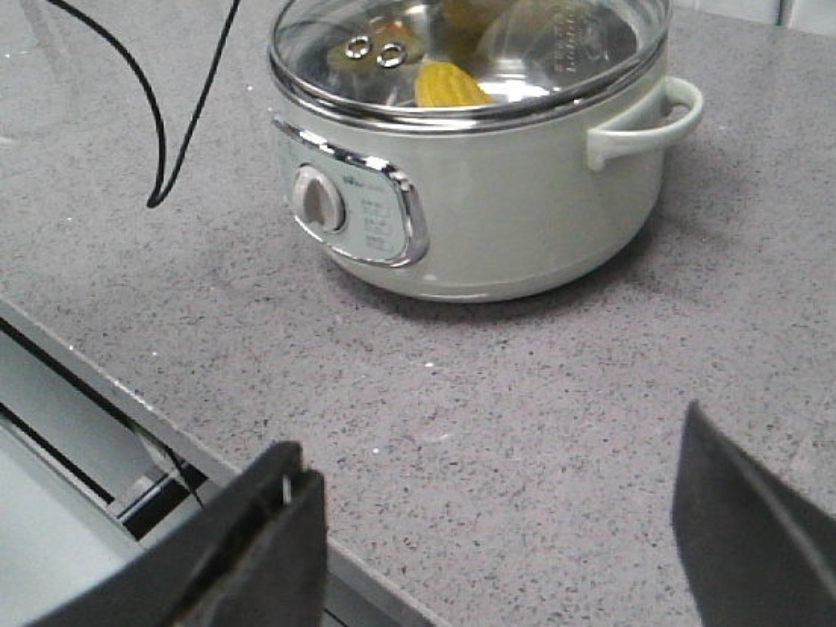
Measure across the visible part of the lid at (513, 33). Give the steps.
Real span ≈ 22.7 cm
Edge pixels: (272, 63), (669, 15)
Span in pixels = √((669 - 272)² + (63 - 15)²) = 400 px
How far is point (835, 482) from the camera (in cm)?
36.1
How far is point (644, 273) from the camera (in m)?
0.479
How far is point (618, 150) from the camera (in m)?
0.380
